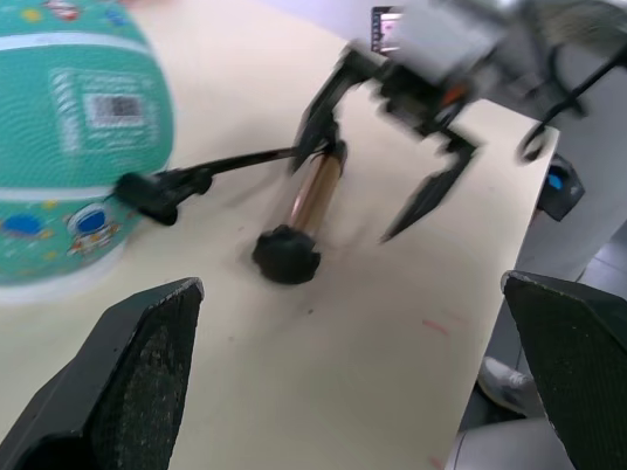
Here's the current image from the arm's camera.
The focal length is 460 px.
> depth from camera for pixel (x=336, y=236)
13.8 inches
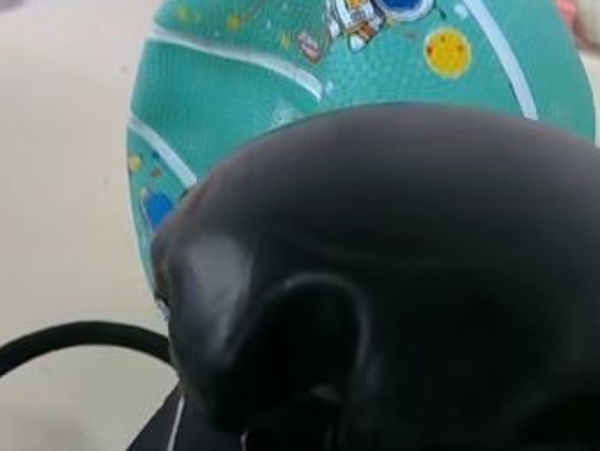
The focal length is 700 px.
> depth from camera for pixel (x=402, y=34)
6.8 inches
